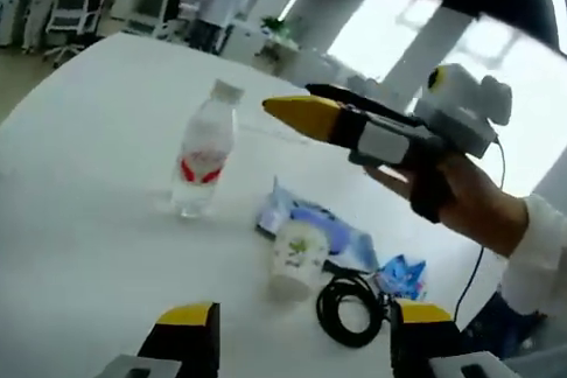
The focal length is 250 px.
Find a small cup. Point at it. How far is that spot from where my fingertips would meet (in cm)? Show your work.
Where the fingertips would meet: at (292, 295), depth ≈ 12.4 cm
Small cup: at (300, 246), depth ≈ 28.4 cm
Forward = object depth − fingertip depth = 28.4 − 12.4 = 16.0 cm
Right of the fingertips ≈ 0.7 cm
Down from the fingertips ≈ 0.4 cm
Total distance = √(forward² + right² + down²) = √(16.0² + 0.7² + 0.4²) = 16.0 cm
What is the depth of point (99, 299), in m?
0.166
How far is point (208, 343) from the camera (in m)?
0.074
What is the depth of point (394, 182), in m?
0.234
